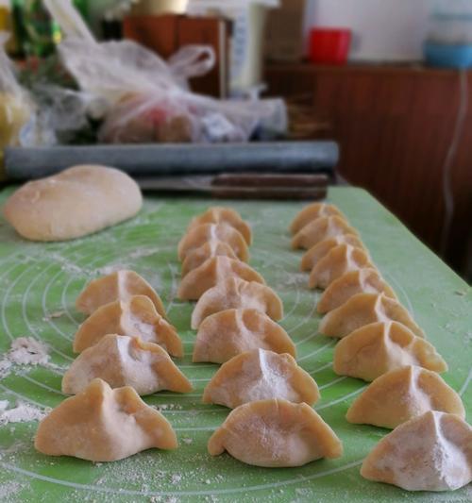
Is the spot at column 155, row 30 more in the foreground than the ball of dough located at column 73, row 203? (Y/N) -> N
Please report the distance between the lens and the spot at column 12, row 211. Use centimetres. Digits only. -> 84
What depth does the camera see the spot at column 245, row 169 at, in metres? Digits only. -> 1.01
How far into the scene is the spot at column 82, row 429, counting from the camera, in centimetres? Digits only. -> 59
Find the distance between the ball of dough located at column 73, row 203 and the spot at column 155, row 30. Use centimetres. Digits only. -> 44
